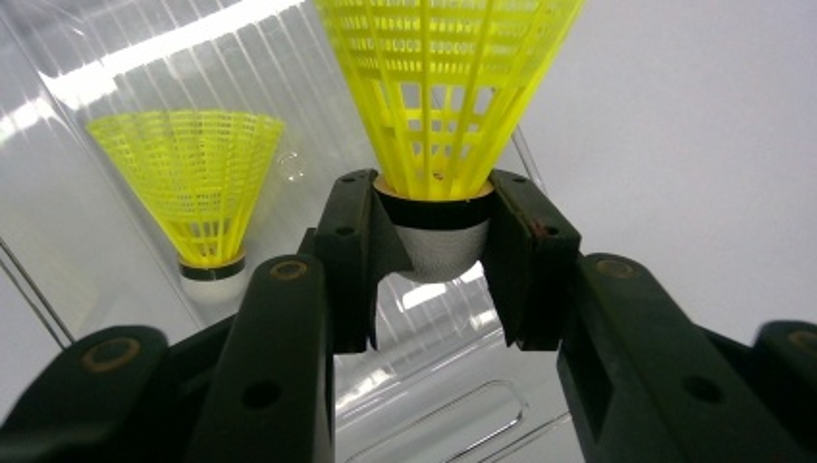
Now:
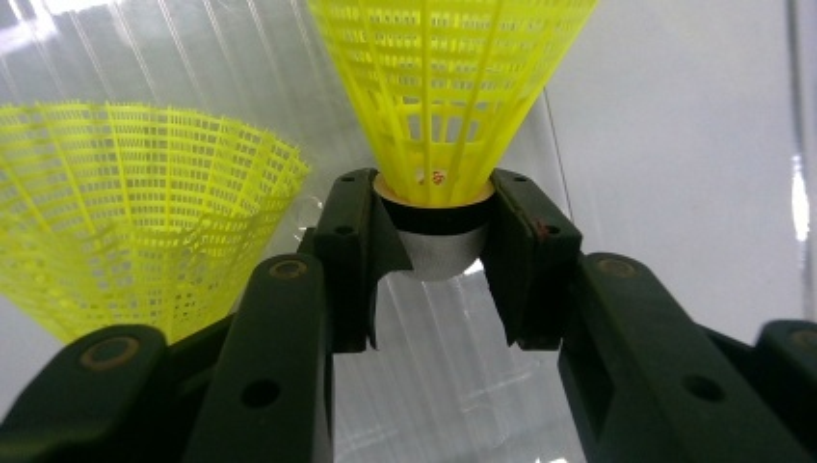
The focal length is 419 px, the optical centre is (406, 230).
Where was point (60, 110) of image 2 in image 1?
[147, 116]
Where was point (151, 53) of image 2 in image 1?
[187, 82]
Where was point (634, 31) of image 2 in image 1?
hidden
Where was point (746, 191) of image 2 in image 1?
[573, 116]
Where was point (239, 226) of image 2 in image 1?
[251, 148]
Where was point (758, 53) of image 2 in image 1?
hidden
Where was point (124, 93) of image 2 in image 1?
[174, 107]
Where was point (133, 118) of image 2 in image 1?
[183, 118]
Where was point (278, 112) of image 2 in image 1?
[264, 106]
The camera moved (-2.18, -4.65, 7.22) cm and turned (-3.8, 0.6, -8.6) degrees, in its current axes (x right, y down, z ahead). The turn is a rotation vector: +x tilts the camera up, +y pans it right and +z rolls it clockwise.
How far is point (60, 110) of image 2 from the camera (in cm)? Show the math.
Same point in image 1: (147, 116)
Lens distortion: small
With the camera's turn undone = (147, 116) rotated by (3.8, -0.6, 8.6) degrees = (157, 45)
Disparity in x = 157 - 60 = 97 px
Pixels from centre = 157 - 406 = -249 px
Depth = (focal length × move right - pixels from centre × move ahead) / disparity = (419 × (-2.18) - (-249) × 7.22) / 97 = (-913.42 - (-1797.78)) / 97 = 884.36 / 97 = 9.1 cm
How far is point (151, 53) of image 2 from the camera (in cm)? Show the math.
Same point in image 1: (187, 82)
Lens distortion: small
With the camera's turn undone = (187, 82) rotated by (3.8, -0.6, 8.6) degrees = (203, 16)
Disparity in x = 203 - 151 = 52 px
Pixels from centre = 203 - 406 = -203 px
Depth = (focal length × move right - pixels from centre × move ahead) / disparity = (419 × (-2.18) - (-203) × 7.22) / 52 = (-913.42 - (-1465.66)) / 52 = 552.24 / 52 = 10.6 cm
